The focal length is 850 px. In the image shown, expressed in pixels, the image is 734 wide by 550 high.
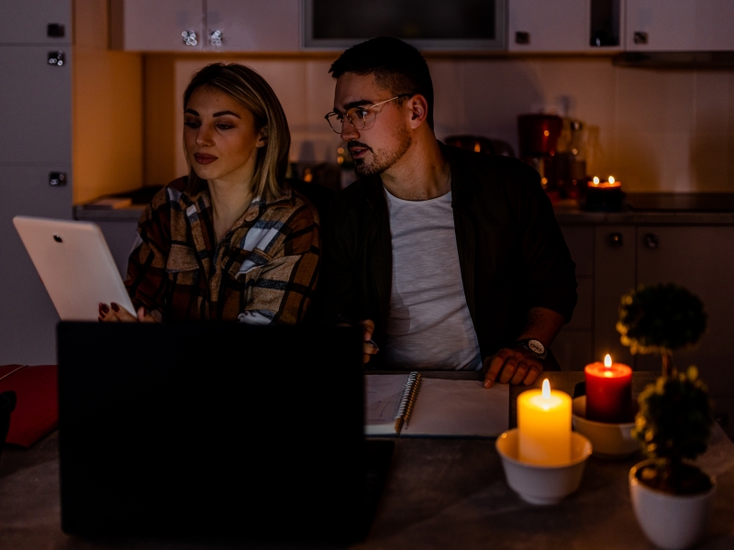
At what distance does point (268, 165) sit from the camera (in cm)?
190

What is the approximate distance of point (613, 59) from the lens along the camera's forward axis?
3.26m

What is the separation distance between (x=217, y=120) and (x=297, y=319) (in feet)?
1.63

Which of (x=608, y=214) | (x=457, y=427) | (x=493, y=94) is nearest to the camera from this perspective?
(x=457, y=427)

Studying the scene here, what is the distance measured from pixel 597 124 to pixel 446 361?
6.07ft

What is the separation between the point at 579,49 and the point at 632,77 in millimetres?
419

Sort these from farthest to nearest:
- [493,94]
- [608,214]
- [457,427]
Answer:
1. [493,94]
2. [608,214]
3. [457,427]

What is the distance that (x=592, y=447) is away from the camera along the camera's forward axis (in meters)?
1.08

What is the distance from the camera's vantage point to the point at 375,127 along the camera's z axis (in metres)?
1.92

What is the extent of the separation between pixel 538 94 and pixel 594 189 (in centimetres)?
63

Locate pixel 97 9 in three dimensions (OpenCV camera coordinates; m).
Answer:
(-0.95, -0.94, 3.01)

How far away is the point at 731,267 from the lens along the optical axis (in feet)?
9.35

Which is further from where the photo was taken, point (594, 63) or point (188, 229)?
point (594, 63)

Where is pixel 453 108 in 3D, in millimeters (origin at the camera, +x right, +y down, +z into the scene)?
(341, -656, 3365)

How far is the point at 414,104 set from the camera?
6.47 feet

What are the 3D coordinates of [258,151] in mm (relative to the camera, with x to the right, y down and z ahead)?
(-248, -282, 1946)

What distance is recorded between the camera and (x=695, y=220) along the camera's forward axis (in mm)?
2816

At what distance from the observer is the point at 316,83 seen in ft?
11.1

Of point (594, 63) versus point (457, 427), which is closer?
point (457, 427)

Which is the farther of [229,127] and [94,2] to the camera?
[94,2]

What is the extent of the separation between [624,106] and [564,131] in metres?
0.25

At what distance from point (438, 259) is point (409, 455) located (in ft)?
2.72

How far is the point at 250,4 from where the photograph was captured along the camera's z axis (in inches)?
120
